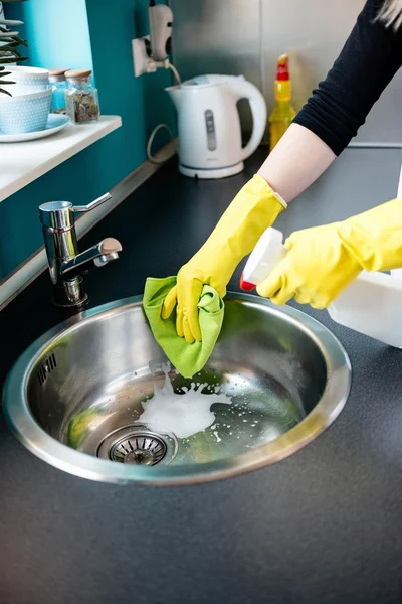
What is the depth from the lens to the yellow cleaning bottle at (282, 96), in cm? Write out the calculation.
Edge pixels: (285, 54), (271, 150)
Actual size parallel to the image plane ≈ 29.3 cm
Size in the image = √((285 - 271)² + (150 - 54)²) = 97 px
Focal length ≈ 630 px
Depth = focal length · actual size / size in the image = 630 · 29.3 / 97 = 190.3 cm
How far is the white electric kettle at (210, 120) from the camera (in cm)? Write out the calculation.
Edge pixels: (215, 74), (215, 178)
Actual size parallel to the image plane ≈ 28.7 cm
Size in the image = 178 - 74 = 104 px
Depth = focal length · actual size / size in the image = 630 · 28.7 / 104 = 173.9 cm
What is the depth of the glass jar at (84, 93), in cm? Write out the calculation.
Edge pixels: (78, 70), (85, 123)
Actual size parallel to the image plane ≈ 11.3 cm
Size in the image = √((85 - 78)² + (123 - 70)²) = 53 px
Depth = focal length · actual size / size in the image = 630 · 11.3 / 53 = 134.3 cm
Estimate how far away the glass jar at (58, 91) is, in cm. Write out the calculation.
Edge pixels: (57, 69), (60, 113)
Actual size parallel to the image plane ≈ 9.7 cm
Size in the image = √((60 - 57)² + (113 - 69)²) = 44 px
Depth = focal length · actual size / size in the image = 630 · 9.7 / 44 = 138.9 cm
